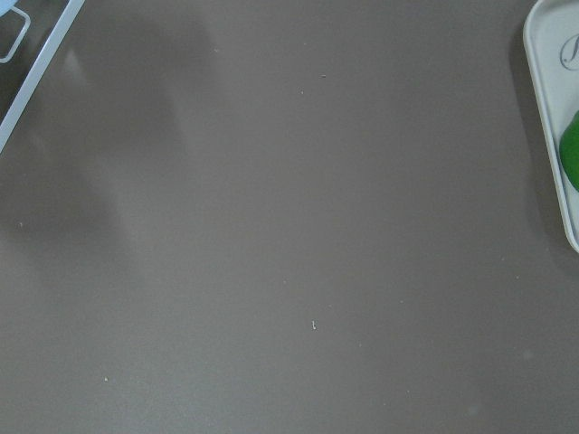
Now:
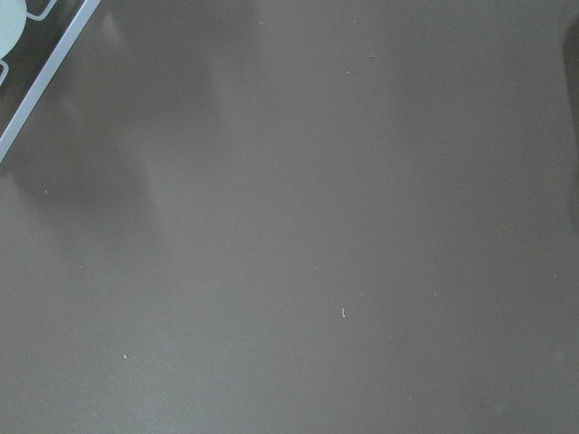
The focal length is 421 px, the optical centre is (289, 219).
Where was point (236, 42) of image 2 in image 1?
[194, 70]
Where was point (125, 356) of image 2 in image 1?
[105, 379]
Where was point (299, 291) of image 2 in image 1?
[270, 306]
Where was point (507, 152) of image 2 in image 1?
[461, 159]
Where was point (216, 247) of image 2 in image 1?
[187, 267]
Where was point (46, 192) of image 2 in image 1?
[21, 224]
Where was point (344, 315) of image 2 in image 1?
[314, 326]
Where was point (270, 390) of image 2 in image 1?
[247, 404]
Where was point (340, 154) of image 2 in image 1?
[300, 171]
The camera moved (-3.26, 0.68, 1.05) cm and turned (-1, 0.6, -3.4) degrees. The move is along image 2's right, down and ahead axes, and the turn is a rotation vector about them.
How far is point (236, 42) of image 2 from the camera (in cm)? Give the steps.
Match in image 1: (194, 70)
Lens distortion: small
Without the rotation = (194, 70) rotated by (1, -0.6, 3.4) degrees = (198, 56)
Disparity in x = 198 - 236 = -38 px
Pixels from centre = 198 - 289 = -91 px
Depth = (focal length * move right - pixels from centre * move ahead) / disparity = (421 * (-3.26) - (-91) * 1.05) / (-38) = (-1372.46 - (-95.55)) / (-38) = -1276.91 / (-38) = 33.6 cm
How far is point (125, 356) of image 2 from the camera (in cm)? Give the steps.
Match in image 1: (105, 379)
Lens distortion: small
Without the rotation = (105, 379) rotated by (1, -0.6, 3.4) degrees = (92, 360)
Disparity in x = 92 - 125 = -33 px
Pixels from centre = 92 - 289 = -197 px
Depth = (focal length * move right - pixels from centre * move ahead) / disparity = (421 * (-3.26) - (-197) * 1.05) / (-33) = (-1372.46 - (-206.85)) / (-33) = -1165.61 / (-33) = 35.3 cm
